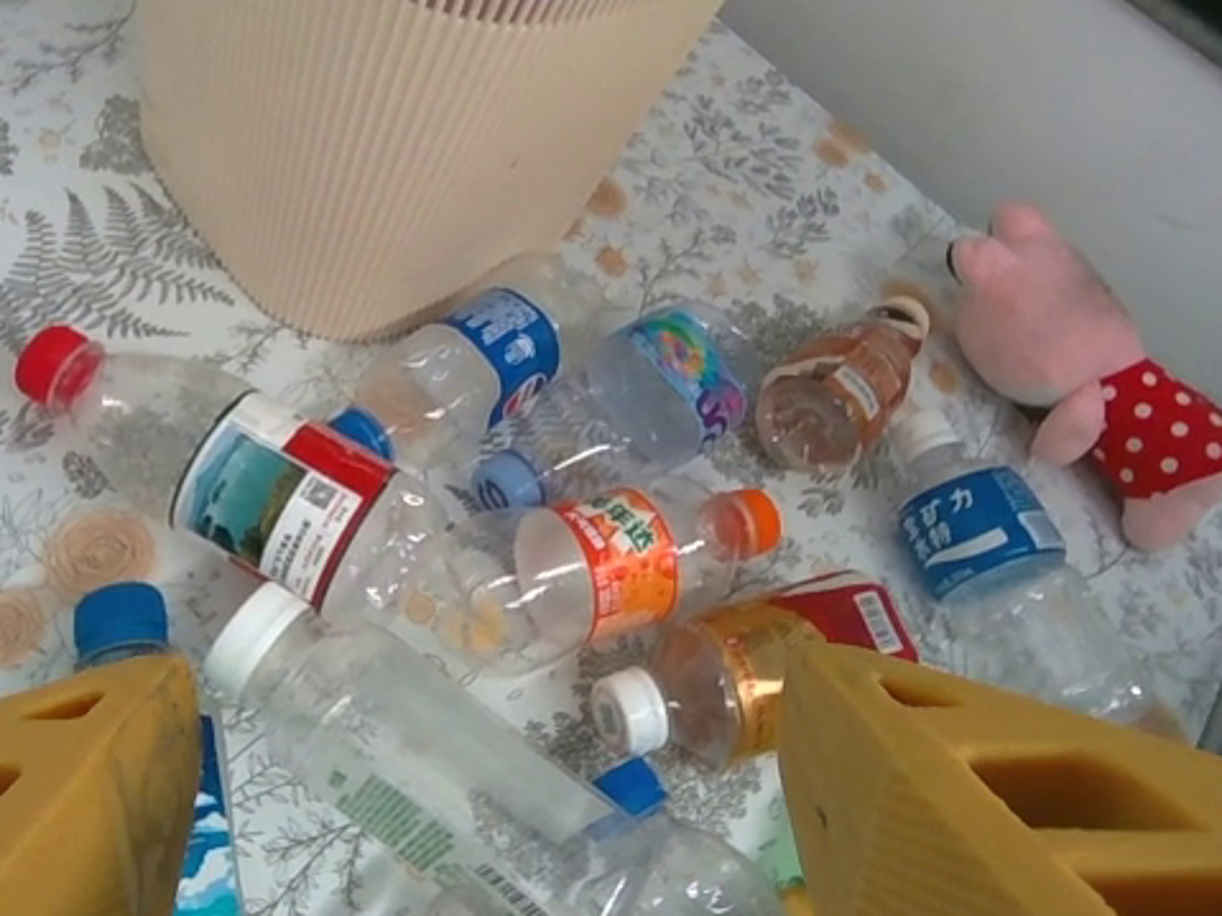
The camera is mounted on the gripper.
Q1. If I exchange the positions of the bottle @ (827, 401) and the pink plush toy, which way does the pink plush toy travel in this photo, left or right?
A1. Left.

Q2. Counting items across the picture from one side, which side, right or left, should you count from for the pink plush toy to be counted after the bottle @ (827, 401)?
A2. Left.

